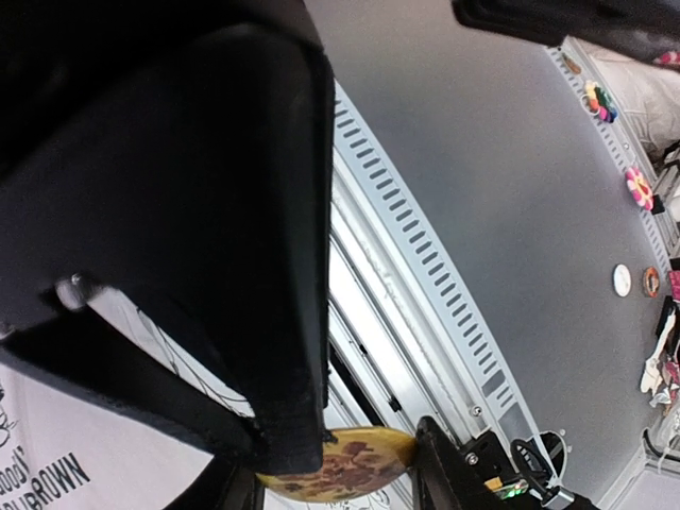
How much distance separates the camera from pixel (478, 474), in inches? Approx. 11.2 inches
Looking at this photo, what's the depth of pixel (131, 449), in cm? Approx. 23.4 centimetres
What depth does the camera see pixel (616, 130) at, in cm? Approx. 42.0 centimetres
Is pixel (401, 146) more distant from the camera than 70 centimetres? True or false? False
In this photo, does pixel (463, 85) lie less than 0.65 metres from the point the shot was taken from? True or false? True
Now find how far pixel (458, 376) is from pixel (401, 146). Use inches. Approx. 8.6 inches
